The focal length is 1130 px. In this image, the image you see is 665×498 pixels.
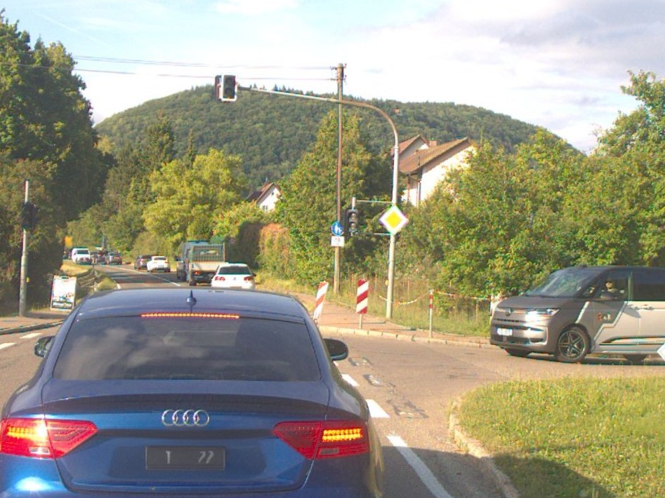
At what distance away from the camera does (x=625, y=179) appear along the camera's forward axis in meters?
28.6

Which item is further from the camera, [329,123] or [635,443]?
[329,123]

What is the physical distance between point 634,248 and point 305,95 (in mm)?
9648

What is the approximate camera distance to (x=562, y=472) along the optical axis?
8316 mm

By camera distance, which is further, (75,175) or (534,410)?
(75,175)

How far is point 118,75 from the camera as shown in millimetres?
47771

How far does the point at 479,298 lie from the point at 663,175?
5.52 metres

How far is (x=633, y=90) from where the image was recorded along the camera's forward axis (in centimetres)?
2932

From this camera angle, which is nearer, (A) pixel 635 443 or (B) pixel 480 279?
(A) pixel 635 443

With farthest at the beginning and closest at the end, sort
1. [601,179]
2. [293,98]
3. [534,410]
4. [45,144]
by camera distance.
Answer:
[45,144] → [293,98] → [601,179] → [534,410]

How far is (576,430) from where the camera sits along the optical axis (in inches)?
406

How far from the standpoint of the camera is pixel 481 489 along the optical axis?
8.21m

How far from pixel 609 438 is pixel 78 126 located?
64.8m

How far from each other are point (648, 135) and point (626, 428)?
1949 centimetres

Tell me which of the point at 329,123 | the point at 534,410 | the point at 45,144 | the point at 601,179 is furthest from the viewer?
the point at 45,144

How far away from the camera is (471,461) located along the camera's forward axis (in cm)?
912

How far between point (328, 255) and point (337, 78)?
903 cm

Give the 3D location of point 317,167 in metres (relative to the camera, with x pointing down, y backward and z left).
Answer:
(-3.70, -54.50, 0.73)

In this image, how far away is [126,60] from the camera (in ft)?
157

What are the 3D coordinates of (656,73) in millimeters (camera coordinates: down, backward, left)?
(-4303, -29476, -8319)

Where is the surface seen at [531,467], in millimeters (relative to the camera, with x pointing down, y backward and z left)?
(1539, -8406, -1468)

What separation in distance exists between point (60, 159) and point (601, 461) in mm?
63313

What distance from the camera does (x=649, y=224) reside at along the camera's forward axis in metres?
27.4
